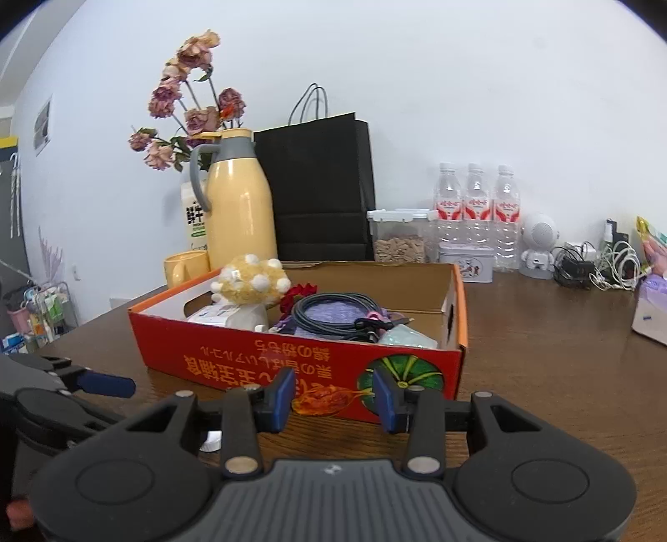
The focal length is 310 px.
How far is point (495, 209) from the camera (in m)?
0.550
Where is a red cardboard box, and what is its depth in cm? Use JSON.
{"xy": [221, 358], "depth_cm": 24.8}
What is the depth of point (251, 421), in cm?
7.5
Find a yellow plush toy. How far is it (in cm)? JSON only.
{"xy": [246, 281], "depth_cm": 32.3}
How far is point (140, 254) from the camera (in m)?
1.013
